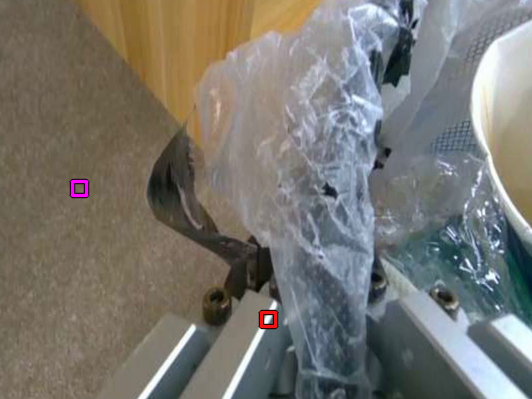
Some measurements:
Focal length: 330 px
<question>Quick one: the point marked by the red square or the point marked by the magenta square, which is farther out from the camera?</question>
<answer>point marked by the magenta square</answer>
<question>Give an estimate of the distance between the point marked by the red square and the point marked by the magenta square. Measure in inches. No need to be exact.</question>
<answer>16</answer>
